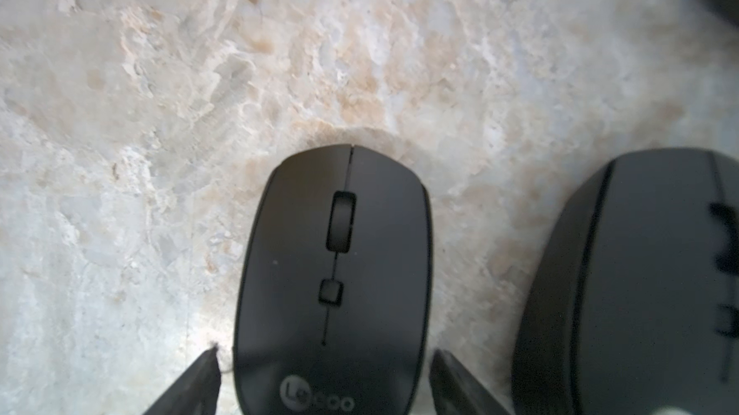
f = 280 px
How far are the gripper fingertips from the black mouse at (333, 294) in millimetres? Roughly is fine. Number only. 31
